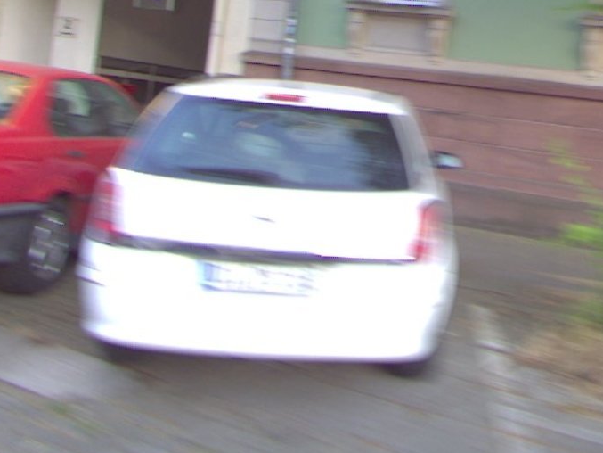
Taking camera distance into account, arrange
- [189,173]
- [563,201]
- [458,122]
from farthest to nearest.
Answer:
[458,122] → [563,201] → [189,173]

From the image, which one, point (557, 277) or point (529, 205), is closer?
point (557, 277)

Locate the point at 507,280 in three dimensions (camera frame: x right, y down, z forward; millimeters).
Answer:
(1772, 474, 7569)

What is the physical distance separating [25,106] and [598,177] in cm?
615

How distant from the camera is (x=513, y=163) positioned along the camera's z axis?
33.6 feet

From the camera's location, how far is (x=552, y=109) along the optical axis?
992cm

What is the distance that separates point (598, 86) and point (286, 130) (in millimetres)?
6548

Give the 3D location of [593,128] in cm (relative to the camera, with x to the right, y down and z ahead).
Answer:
(329, -104, 959)

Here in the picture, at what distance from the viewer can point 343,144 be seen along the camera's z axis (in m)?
4.15

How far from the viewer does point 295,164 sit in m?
4.37

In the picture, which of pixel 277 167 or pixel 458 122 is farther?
pixel 458 122

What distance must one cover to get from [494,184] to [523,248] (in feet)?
4.17

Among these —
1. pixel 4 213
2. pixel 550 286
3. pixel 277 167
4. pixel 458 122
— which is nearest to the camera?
pixel 277 167

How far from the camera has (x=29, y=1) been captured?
53.0 ft

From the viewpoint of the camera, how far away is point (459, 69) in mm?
10705

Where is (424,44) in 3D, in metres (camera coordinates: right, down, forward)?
(1.53, -2.22, 11.06)

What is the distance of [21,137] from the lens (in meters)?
5.83

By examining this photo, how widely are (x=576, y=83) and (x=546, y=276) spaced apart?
286 centimetres

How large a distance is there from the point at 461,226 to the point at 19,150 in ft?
19.5

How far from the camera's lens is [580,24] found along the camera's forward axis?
9698mm

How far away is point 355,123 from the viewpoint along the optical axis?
409 cm

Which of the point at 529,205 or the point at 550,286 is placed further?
the point at 529,205

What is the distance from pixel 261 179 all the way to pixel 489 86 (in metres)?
6.96
